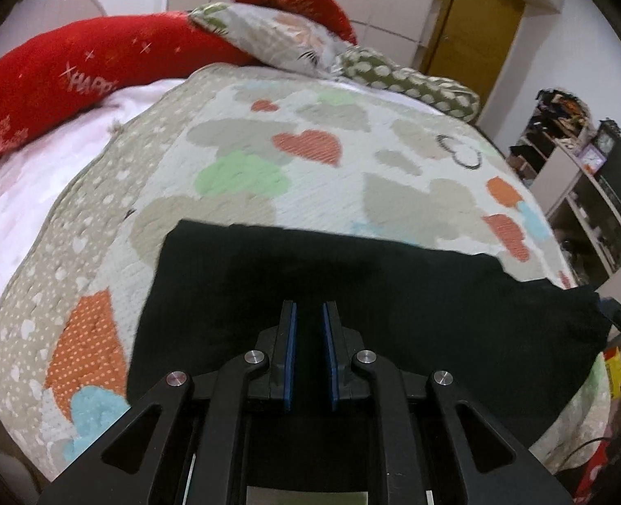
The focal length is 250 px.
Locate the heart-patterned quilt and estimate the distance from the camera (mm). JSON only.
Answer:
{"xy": [310, 117], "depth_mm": 354}

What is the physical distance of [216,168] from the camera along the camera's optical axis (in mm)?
243

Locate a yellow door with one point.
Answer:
(474, 31)

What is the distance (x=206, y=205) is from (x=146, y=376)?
0.154 metres

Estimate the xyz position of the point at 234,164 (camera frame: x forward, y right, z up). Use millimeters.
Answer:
(252, -82, 94)

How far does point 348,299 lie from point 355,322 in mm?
15

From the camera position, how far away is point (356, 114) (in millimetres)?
390

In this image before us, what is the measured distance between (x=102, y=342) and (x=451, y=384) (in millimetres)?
189

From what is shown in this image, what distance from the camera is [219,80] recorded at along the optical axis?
1.320 ft

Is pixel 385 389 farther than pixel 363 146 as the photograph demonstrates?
No

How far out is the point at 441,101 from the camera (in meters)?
0.554

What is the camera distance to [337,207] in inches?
9.31

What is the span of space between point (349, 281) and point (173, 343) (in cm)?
10.5

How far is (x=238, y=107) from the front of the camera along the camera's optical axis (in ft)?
1.116

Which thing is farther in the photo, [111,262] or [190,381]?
[111,262]

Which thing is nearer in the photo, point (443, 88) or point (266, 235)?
point (266, 235)

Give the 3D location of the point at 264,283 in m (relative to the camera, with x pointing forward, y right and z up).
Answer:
(0.133, -0.025, -0.017)

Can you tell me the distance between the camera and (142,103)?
1.132 feet

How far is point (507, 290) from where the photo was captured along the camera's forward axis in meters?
0.179
